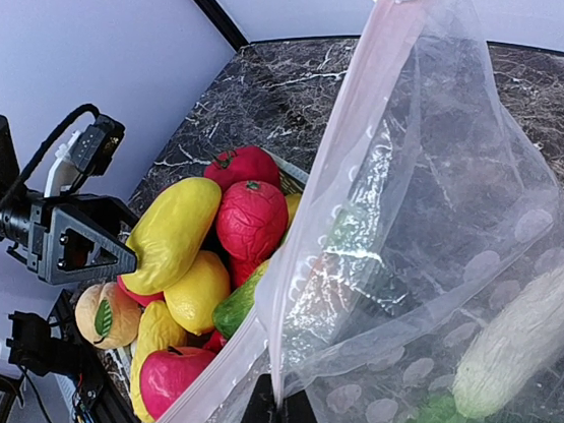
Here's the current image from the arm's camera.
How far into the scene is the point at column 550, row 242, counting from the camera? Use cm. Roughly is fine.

The camera is 23 cm from the point at column 550, row 242.

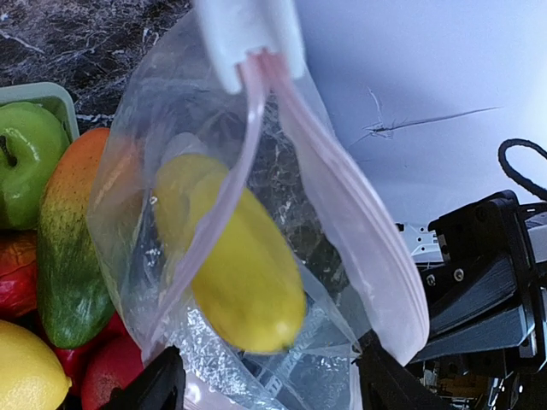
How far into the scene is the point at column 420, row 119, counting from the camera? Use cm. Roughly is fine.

The camera is 59 cm from the point at column 420, row 119.

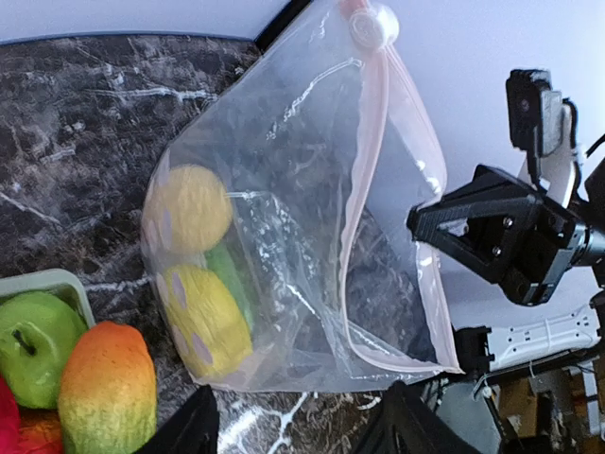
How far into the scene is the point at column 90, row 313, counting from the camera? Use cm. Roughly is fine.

The camera is 18 cm from the point at column 90, row 313.

